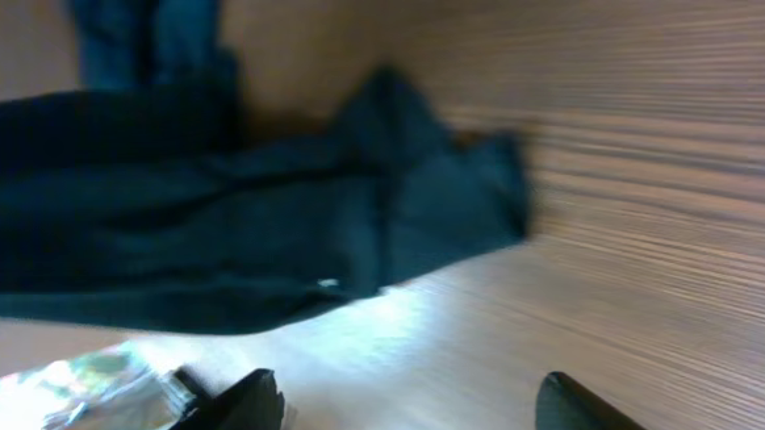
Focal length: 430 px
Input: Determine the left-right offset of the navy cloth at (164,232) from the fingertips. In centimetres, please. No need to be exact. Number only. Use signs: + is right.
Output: -15
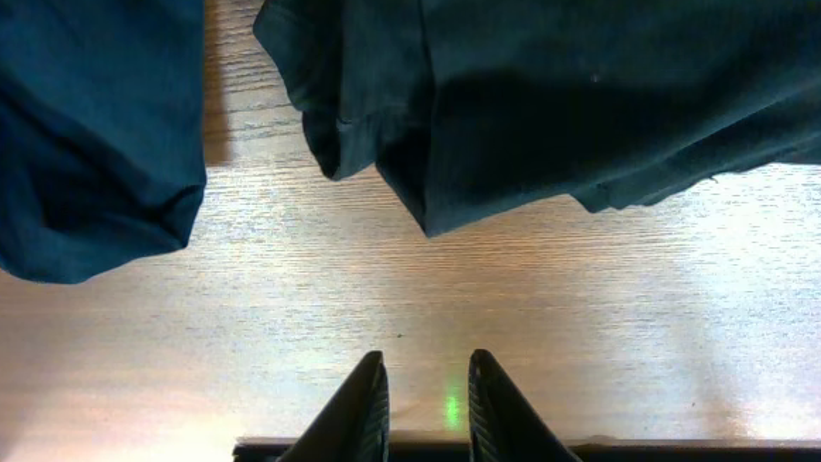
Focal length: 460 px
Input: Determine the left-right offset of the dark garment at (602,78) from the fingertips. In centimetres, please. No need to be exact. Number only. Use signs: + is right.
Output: +5
